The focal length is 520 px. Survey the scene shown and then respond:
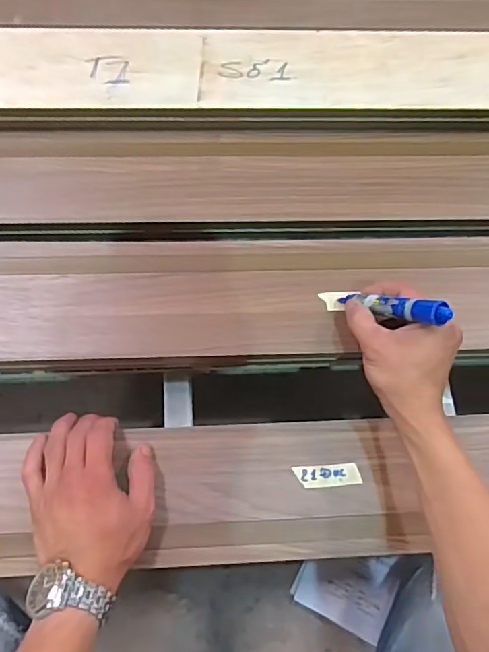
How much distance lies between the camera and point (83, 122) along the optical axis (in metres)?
0.61

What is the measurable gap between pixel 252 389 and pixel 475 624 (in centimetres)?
48.9

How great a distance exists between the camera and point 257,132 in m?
0.62

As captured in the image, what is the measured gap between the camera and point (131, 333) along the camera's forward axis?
0.52 meters

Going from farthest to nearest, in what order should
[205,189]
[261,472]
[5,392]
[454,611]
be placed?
[5,392] → [205,189] → [261,472] → [454,611]

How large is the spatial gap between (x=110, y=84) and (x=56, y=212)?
17.0 cm

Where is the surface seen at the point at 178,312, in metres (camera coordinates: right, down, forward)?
(-0.067, -0.013, 0.535)

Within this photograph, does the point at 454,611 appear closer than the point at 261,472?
Yes

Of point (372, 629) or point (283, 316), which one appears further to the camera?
point (372, 629)

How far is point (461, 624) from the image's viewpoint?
365 mm

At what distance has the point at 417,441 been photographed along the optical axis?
429 mm

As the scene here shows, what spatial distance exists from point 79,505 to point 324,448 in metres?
0.23

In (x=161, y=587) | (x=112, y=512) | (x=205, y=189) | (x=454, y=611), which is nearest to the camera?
(x=454, y=611)

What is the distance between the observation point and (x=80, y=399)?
76.4 centimetres

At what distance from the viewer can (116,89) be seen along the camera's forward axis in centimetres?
61.4

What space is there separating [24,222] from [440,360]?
442 mm

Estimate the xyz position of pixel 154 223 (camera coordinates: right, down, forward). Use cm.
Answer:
(-10.3, -11.7, 59.9)

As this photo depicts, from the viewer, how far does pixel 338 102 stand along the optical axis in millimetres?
615

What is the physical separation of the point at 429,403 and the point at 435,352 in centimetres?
4.3

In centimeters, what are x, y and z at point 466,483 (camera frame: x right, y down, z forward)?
(17.0, 12.1, 40.1)

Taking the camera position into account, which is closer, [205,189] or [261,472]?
[261,472]

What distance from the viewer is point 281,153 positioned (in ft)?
2.02

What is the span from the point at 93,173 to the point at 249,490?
392 mm
